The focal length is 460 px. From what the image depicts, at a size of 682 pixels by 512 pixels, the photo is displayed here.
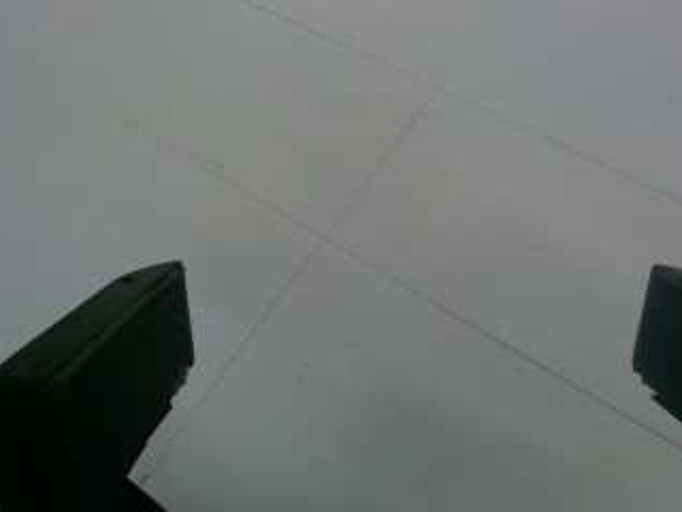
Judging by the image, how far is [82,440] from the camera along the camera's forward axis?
62mm

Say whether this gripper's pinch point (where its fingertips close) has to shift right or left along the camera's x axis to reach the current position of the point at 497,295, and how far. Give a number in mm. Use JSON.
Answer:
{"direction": "right", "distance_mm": 44}

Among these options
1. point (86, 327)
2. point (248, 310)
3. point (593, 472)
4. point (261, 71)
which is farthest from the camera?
point (261, 71)

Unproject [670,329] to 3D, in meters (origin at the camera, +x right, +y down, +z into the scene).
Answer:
(0.060, 0.013, 0.080)

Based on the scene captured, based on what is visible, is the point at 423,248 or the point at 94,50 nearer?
the point at 423,248

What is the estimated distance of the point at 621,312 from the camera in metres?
0.167

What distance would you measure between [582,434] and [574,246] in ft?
0.231

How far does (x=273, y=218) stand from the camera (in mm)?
194

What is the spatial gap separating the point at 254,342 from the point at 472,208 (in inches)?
4.00

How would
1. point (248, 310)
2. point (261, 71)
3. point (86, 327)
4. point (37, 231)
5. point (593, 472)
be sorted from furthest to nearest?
point (261, 71) → point (37, 231) → point (248, 310) → point (593, 472) → point (86, 327)

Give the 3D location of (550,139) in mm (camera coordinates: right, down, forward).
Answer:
(93, -51, 199)

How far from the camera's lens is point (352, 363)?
0.168 meters

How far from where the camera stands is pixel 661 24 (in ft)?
0.720

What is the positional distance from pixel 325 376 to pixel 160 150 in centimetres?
12.7

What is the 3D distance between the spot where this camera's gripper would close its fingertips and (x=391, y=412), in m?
0.067

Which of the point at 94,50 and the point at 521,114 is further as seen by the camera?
the point at 94,50

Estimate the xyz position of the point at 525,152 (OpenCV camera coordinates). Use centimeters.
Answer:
(8.0, -4.5, 19.7)

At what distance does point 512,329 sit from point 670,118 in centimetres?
12.6

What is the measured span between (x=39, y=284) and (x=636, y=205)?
245 mm

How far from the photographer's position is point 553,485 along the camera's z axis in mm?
147

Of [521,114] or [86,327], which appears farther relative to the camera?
[521,114]

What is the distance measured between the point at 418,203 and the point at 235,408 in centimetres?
10.6

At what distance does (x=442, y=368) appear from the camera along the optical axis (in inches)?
6.47

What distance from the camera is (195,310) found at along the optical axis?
0.182m

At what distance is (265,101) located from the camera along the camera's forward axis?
0.219 metres

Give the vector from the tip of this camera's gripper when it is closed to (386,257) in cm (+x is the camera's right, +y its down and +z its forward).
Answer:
(0.3, -0.8, 7.2)

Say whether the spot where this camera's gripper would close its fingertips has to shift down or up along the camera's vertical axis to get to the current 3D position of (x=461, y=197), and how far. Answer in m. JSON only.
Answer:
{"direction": "up", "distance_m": 0.033}
